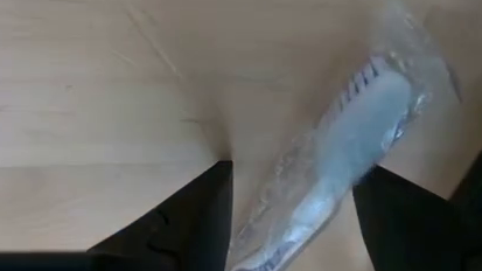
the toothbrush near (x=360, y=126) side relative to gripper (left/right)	Right.
